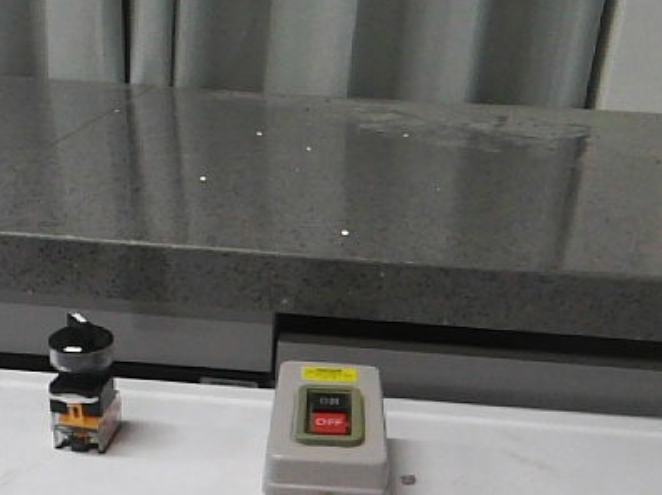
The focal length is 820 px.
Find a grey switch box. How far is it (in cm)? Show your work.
Pixel: (327, 454)
Endpoints: (268, 448), (391, 457)
Size in pixels = sqrt((391 - 268)^2 + (457 - 448)^2) = 123 px
Actual size ≈ 5.8 cm
Depth = focal length * actual size / size in pixels = 820 * 5.8 / 123 = 38.7 cm
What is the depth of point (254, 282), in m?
0.499
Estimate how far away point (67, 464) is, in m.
0.451
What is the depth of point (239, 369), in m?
0.547
